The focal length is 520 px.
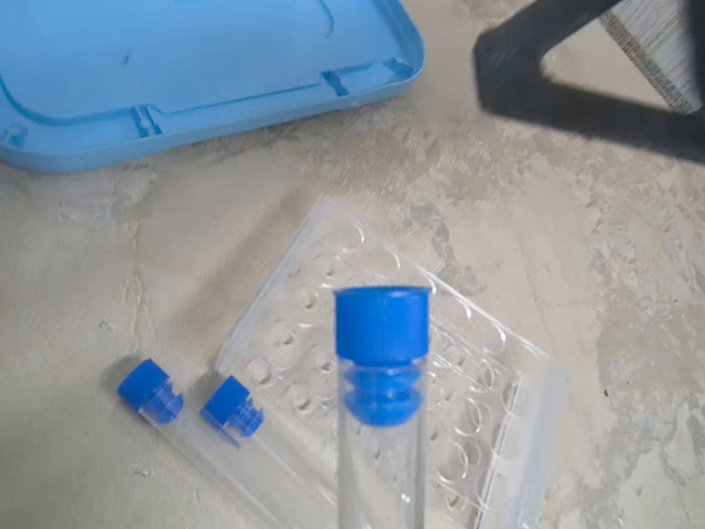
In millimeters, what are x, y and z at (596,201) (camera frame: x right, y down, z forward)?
(168, -40, 348)

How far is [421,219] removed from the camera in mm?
286

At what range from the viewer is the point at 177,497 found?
188mm

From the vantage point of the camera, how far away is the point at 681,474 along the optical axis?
10.69 inches

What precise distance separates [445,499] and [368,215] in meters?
0.13

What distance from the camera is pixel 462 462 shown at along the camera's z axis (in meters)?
0.23

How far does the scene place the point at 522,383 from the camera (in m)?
0.26

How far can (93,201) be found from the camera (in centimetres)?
22.6

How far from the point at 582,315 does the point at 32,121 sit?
289 millimetres

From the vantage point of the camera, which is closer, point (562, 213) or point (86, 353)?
point (86, 353)

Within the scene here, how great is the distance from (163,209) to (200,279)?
0.115 feet

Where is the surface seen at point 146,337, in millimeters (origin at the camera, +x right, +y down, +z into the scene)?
(-80, 27, 209)

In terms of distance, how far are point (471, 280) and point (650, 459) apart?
13.3cm

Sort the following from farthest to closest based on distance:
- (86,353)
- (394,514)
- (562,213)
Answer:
(562,213)
(86,353)
(394,514)

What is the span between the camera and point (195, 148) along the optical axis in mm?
255

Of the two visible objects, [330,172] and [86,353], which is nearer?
[86,353]

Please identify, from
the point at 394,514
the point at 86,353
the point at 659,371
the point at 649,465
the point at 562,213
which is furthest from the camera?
the point at 562,213

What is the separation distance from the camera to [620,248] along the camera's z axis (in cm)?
33.7

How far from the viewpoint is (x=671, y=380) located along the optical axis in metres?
0.30

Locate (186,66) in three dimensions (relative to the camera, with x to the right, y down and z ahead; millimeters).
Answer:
(-81, -91, 267)

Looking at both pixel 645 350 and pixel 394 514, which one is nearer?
pixel 394 514

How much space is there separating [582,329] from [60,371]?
0.845 feet

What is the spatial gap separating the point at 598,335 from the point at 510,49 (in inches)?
9.00
